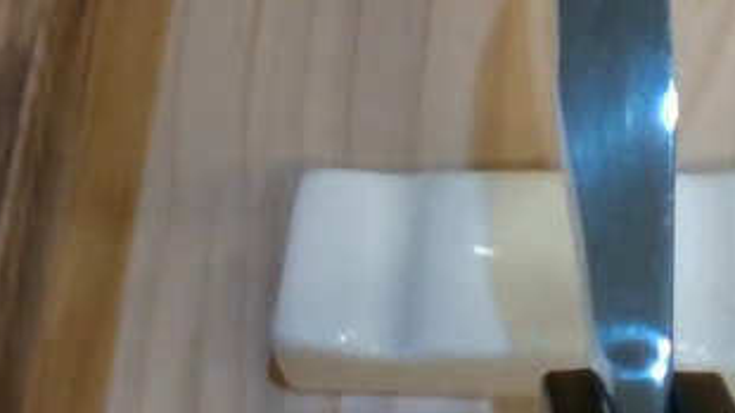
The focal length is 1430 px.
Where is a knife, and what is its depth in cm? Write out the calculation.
Pixel: (620, 105)
Edges: (561, 98), (674, 90)
Span in the image = sqrt((674 - 561)^2 + (98 - 90)^2) = 113 px
True span: about 1.3 cm
Depth = focal length * true span / span in the image = 1430 * 1.3 / 113 = 16.5 cm
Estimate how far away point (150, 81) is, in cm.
33.1
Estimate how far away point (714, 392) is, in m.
0.170
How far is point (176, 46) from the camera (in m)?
0.334
